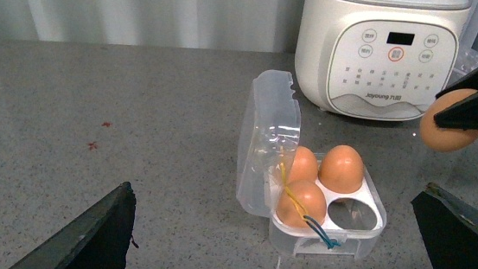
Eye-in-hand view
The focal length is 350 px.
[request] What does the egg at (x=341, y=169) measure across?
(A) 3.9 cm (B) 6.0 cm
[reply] A
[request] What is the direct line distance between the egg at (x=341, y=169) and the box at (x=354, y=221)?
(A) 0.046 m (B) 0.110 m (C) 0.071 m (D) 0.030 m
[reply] A
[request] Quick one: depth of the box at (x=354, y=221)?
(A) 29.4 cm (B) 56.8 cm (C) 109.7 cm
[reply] A
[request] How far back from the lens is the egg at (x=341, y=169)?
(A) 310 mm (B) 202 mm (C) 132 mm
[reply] A
